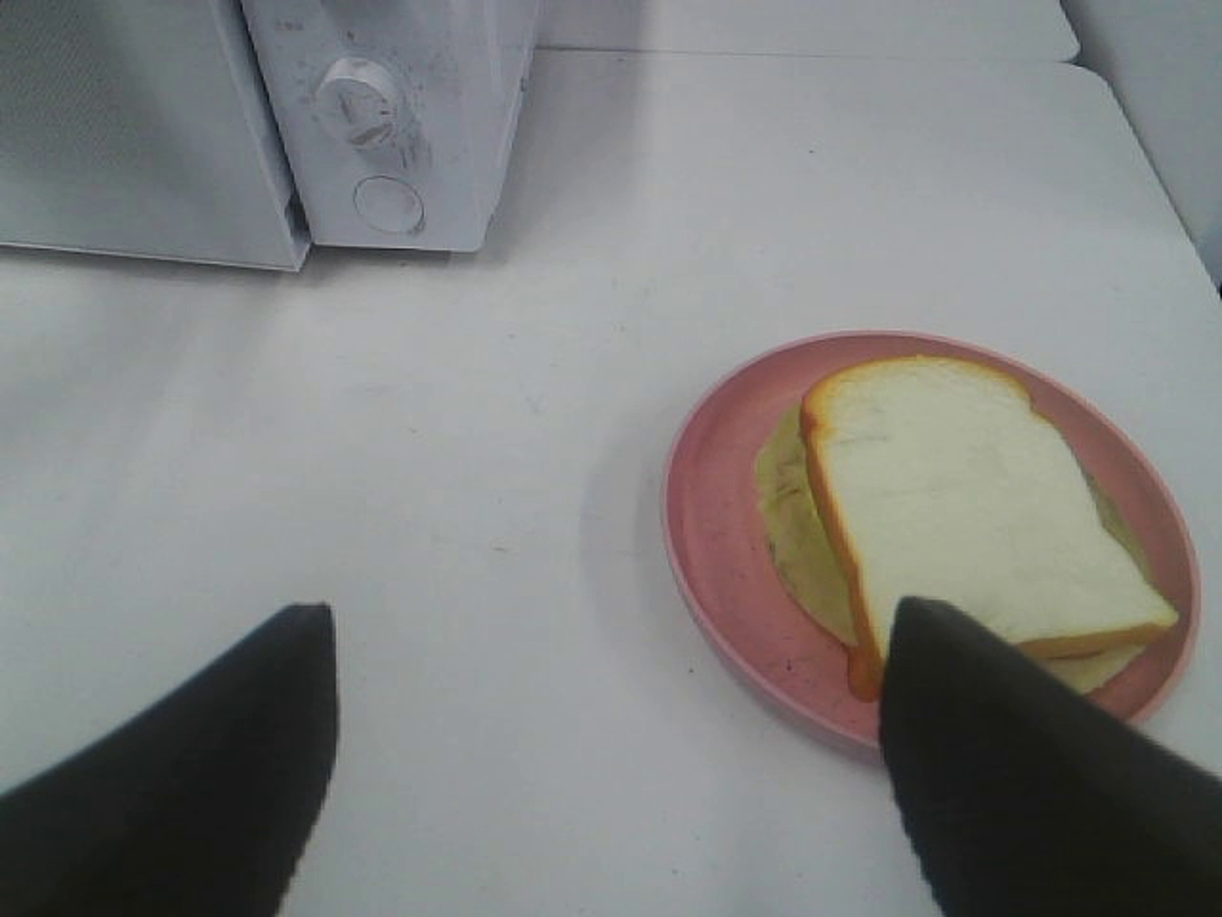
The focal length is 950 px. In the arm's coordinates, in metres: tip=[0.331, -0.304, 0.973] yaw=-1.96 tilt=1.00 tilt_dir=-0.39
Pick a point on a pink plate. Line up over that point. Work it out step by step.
Pink plate: pixel (716, 518)
Going straight down, the gripper lands: below the image
Error right in the image ≈ 0.053 m
Error up in the image ≈ 0.166 m
Image right, in the arm's axes = (cos(yaw), sin(yaw)) = (cos(-1.96), sin(-1.96)) = (-0.379, -0.925)
Image up, in the arm's axes = (-sin(yaw), cos(yaw)) = (0.925, -0.379)
Move = error right × image right + error up × image up = 0.053 × (-0.379, -0.925) + 0.166 × (0.925, -0.379) = (0.133, -0.112) m
New position = tip + move = (0.331, -0.304) + (0.133, -0.112) = (0.464, -0.416) m
Distance to move = √(0.133² + (-0.112)²) = 0.174 m
Lined up to begin with (within 0.02 m)? 0.174 ≥ 0.02, so no
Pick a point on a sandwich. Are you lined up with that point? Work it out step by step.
Sandwich: pixel (955, 488)
Going straight down, the gripper lands: below the image
Error right in the image ≈ 0.139 m
Error up in the image ≈ 0.153 m
Image right, in the arm's axes = (cos(yaw), sin(yaw)) = (cos(-1.96), sin(-1.96)) = (-0.379, -0.925)
Image up, in the arm's axes = (-sin(yaw), cos(yaw)) = (0.925, -0.379)
Move = error right × image right + error up × image up = 0.139 × (-0.379, -0.925) + 0.153 × (0.925, -0.379) = (0.089, -0.187) m
New position = tip + move = (0.331, -0.304) + (0.089, -0.187) = (0.420, -0.491) m
Distance to move = √(0.089² + (-0.187)²) = 0.207 m
Lined up (within 0.02 m)? 0.207 ≥ 0.02, so no
